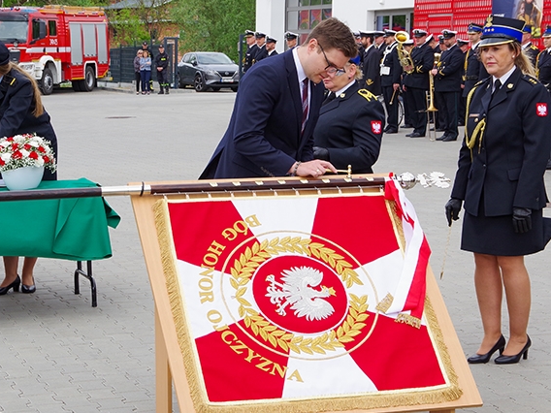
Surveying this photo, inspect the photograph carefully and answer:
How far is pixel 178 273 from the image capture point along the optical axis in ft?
14.1

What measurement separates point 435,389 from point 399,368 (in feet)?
0.61

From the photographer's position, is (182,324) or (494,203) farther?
(494,203)

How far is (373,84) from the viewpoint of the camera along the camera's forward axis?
18.8m

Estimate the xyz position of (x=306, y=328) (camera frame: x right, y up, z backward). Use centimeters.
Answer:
(14, -55, -437)

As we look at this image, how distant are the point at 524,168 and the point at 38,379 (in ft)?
9.93

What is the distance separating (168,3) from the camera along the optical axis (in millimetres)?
71316

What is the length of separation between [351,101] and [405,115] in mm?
16448

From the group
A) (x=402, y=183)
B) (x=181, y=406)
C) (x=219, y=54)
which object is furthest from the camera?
(x=219, y=54)

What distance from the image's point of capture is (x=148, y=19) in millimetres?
71938

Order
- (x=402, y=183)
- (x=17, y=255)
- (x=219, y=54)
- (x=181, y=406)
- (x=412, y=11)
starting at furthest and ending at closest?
1. (x=219, y=54)
2. (x=412, y=11)
3. (x=17, y=255)
4. (x=402, y=183)
5. (x=181, y=406)

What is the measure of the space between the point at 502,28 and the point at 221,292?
7.88ft

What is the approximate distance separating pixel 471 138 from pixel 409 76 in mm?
15637

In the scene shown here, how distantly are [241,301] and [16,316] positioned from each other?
10.1 ft

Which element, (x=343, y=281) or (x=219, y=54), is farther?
(x=219, y=54)

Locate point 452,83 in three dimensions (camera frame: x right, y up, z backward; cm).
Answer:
(365, 253, -1978)

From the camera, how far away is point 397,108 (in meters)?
21.5

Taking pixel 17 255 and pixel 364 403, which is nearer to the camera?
pixel 364 403

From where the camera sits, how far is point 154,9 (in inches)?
2790

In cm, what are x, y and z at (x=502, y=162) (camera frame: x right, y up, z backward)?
(131, 26, -556)

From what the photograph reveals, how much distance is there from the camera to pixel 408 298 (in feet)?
14.7

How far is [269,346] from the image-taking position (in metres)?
4.29

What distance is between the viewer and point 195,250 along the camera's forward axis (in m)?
4.37
